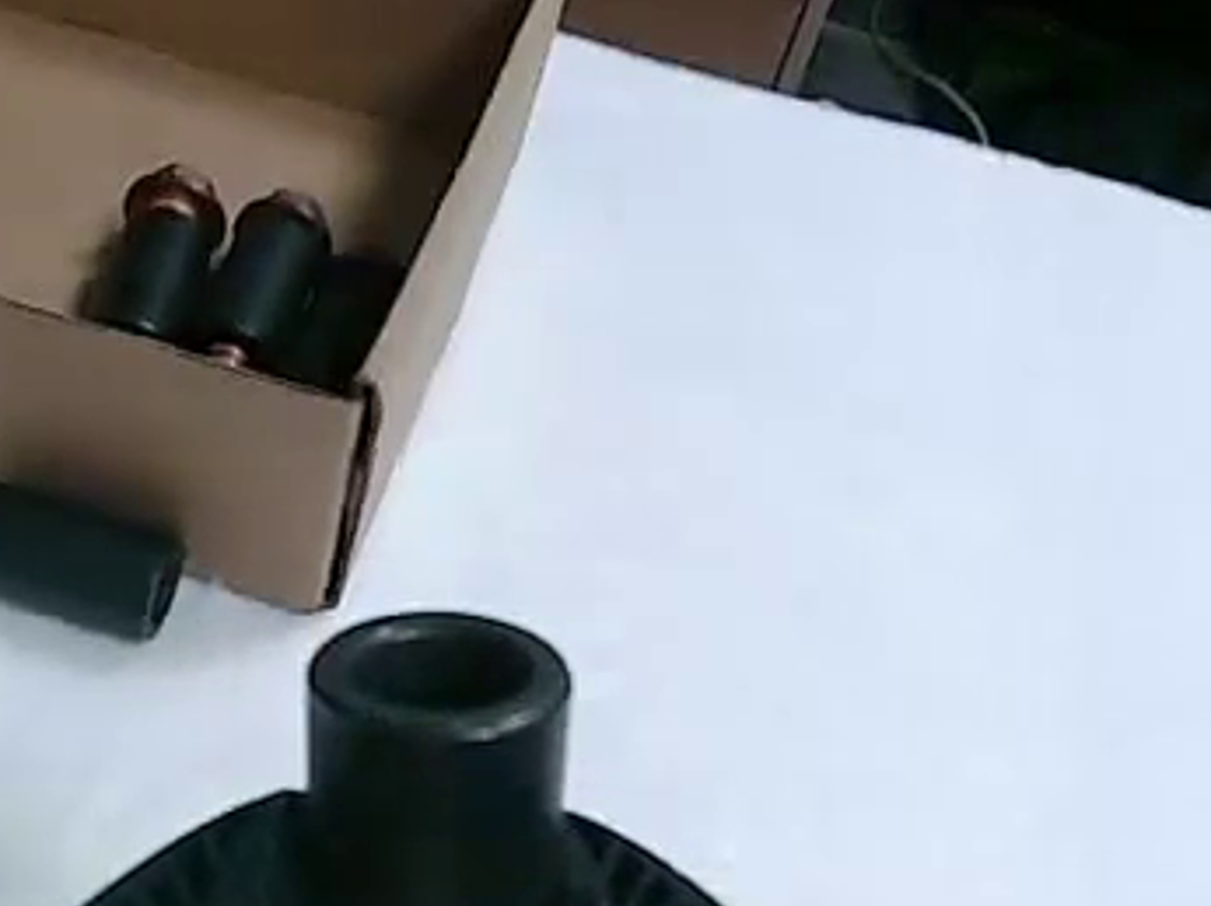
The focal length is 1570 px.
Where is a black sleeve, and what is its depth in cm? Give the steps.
Location: (435, 862)
Endpoints: (295, 874), (582, 874)
Apparent span = 582 - 295 = 287 px
Physical span: about 2.3 cm
Depth = focal length * physical span / apparent span = 1570 * 2.3 / 287 = 12.6 cm
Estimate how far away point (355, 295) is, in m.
0.366
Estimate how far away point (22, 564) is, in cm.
29.3
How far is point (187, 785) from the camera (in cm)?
27.9
